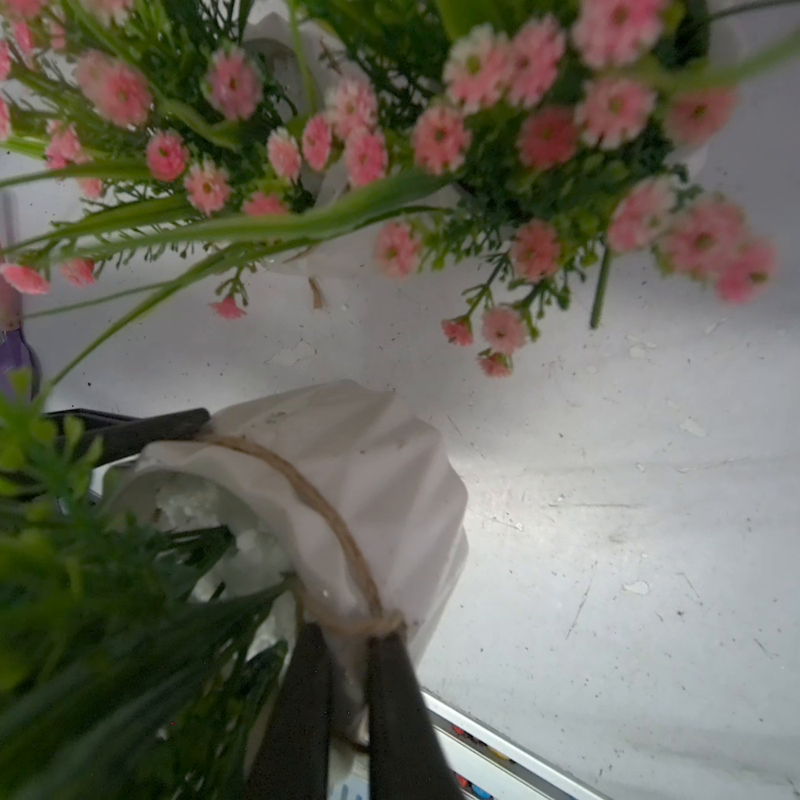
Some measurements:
The real width of the pink plant at pixel (612,115) is roughly 10 mm.
From the viewpoint of this photo, the twine at pixel (385,623) is 88 mm away.
